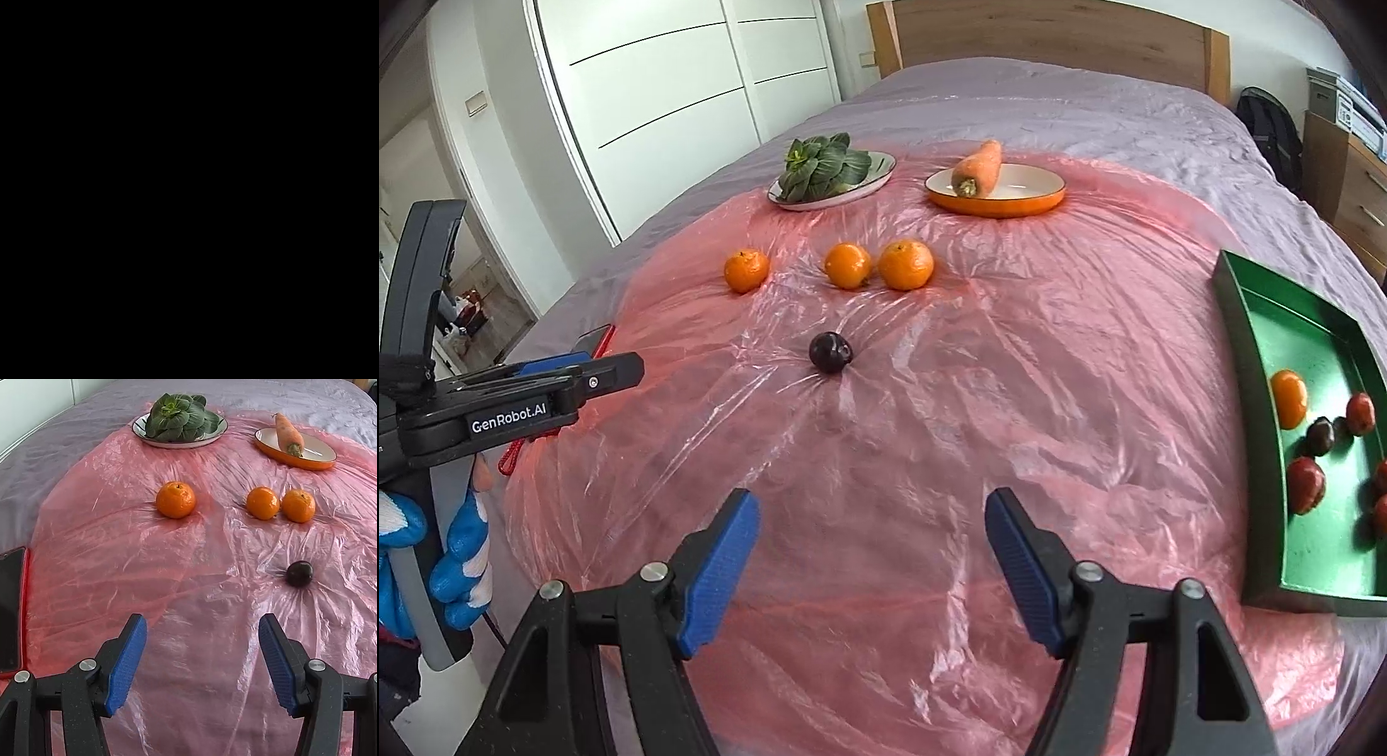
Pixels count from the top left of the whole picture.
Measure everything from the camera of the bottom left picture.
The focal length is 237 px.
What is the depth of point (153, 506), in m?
0.275
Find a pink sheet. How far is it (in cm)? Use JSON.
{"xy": [199, 567], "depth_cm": 22.0}
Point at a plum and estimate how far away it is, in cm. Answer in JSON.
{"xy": [299, 573], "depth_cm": 21.3}
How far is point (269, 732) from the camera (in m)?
0.133
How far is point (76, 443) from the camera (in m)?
0.379
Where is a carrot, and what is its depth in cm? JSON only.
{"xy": [290, 433], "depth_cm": 36.5}
